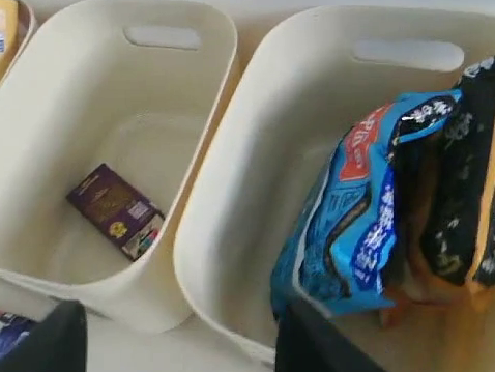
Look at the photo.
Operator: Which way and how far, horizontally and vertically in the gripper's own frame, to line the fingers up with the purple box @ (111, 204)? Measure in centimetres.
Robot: The gripper should go 6.2 cm to the left and 9.5 cm down.
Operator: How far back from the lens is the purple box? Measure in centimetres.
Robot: I'd say 46.4 cm.
